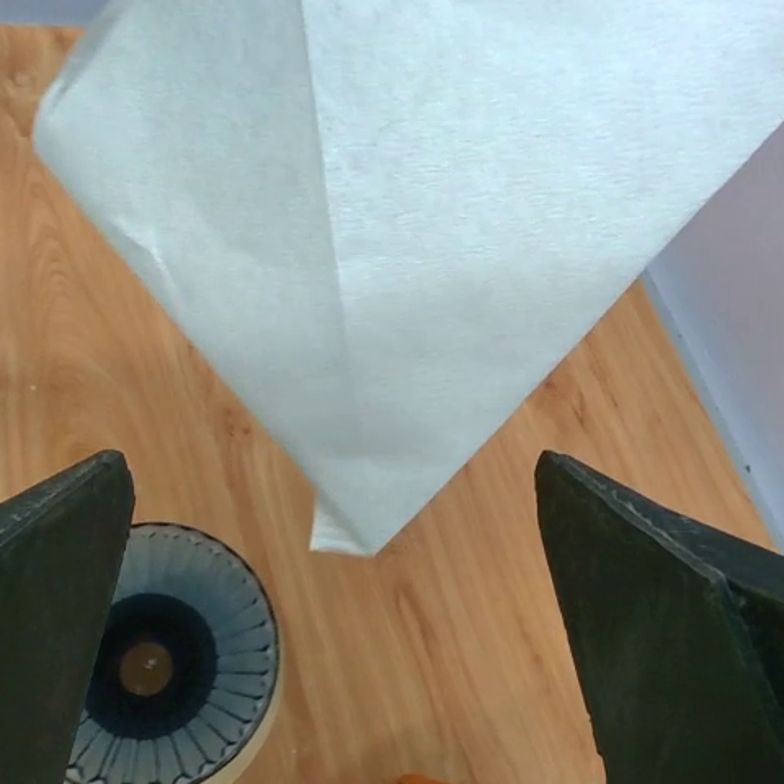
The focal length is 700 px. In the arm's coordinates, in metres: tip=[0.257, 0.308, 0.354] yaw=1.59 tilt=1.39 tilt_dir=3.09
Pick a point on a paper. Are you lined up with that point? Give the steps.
Paper: pixel (387, 180)
Going straight down, the gripper lands at: (311, 472)
Error right in the picture ≈ -0.007 m, after correcting for the viewing angle (in raw pixels, the point is right of the landing spot)
Error up in the picture ≈ 0.021 m
Picture right, in the arm's axes = (cos(yaw), sin(yaw)) = (cos(1.59), sin(1.59)) = (-0.019, 1.000)
Picture up, in the arm's axes = (-sin(yaw), cos(yaw)) = (-1.000, -0.019)
Move = error right × picture right + error up × picture up = -0.007 × (-0.019, 1.000) + 0.021 × (-1.000, -0.019) = (-0.021, -0.007) m
New position = tip + move = (0.257, 0.308) + (-0.021, -0.007) = (0.236, 0.301) m
Length of the move = √((-0.021)² + (-0.007)²) = 0.022 m
Lined up (within 0.02 m)? 0.022 ≥ 0.02, so no
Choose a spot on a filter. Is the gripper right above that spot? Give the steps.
Filter: pixel (185, 677)
Going straight down, the gripper lands at: (311, 472)
Error right in the picture ≈ 0.000 m
Error up in the picture ≈ -0.021 m
Picture right, in the arm's axes = (cos(yaw), sin(yaw)) = (cos(1.59), sin(1.59)) = (-0.019, 1.000)
Picture up, in the arm's axes = (-sin(yaw), cos(yaw)) = (-1.000, -0.019)
Move = error right × picture right + error up × picture up = 0.000 × (-0.019, 1.000) + (-0.021) × (-1.000, -0.019) = (0.021, 0.000) m
New position = tip + move = (0.257, 0.308) + (0.021, 0.000) = (0.278, 0.308) m
Length of the move = √(0.021² + 0.000²) = 0.021 m
Lined up (within 0.02 m)? 0.021 ≥ 0.02, so no
